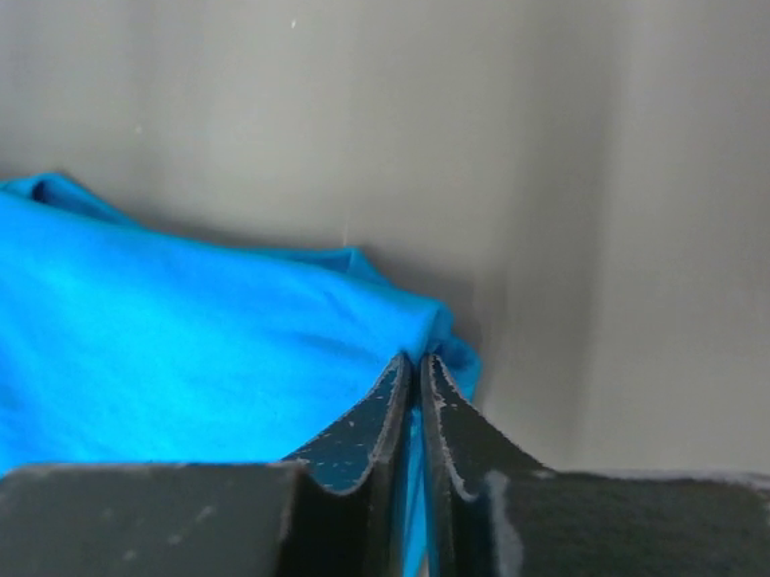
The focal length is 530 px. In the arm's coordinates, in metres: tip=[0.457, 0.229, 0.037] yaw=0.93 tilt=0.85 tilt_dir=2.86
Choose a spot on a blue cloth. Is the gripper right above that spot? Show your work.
Blue cloth: pixel (153, 345)
Spot straight below the gripper: (436, 355)
Gap right in the picture ≈ -0.109 m
Gap up in the picture ≈ -0.004 m
Picture right, in the arm's axes = (cos(yaw), sin(yaw)) = (cos(0.93), sin(0.93)) = (0.598, 0.802)
Picture up, in the arm's axes = (-sin(yaw), cos(yaw)) = (-0.802, 0.598)
Move = gap right · picture right + gap up · picture up = -0.109 · (0.598, 0.802) + (-0.004) · (-0.802, 0.598) = (-0.062, -0.090) m
New position = tip + move = (0.457, 0.229) + (-0.062, -0.090) = (0.395, 0.139) m
Length of the move = √((-0.062)² + (-0.090)²) = 0.109 m
Lined up (within 0.02 m)? 0.109 ≥ 0.02, so no
